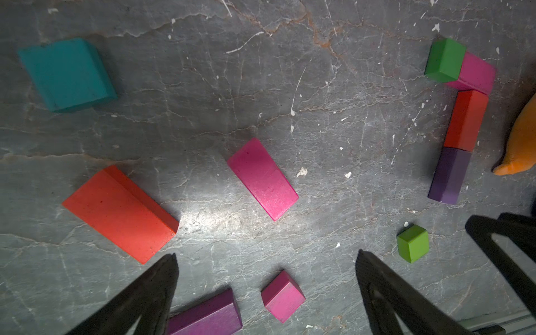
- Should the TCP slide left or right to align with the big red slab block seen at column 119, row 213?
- Left, no doubt.
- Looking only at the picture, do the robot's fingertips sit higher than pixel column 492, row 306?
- Yep.
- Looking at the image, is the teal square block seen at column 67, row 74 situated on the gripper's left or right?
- My answer: left.
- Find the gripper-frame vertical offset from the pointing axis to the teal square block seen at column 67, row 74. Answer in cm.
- It's 8.1 centimeters up.
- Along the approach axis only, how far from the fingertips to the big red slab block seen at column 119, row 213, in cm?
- Approx. 3.1 centimeters.
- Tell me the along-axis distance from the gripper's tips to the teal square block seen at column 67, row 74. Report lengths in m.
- 0.048 meters from the fingertips.
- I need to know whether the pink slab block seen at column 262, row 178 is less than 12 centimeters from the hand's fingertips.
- yep
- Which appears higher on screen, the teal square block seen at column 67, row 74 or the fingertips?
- In the camera image, the teal square block seen at column 67, row 74 appears higher than the fingertips.
